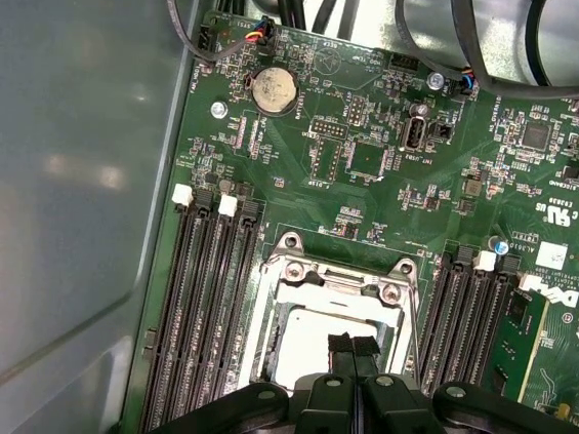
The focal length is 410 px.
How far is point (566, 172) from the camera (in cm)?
18.9
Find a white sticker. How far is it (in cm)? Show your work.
Location: (551, 254)
Opposite edges: (538, 252), (565, 259)
Apparent size = √((565 - 538)² + (259 - 252)²) = 28 px
Physical size ≈ 1.3 cm
Distance from the camera = focal length × physical size / apparent size = 410 × 1.3 / 28 = 19.0 cm
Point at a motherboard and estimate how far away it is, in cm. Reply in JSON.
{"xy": [356, 193], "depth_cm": 19.1}
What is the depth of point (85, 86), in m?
0.120
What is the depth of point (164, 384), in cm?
19.7
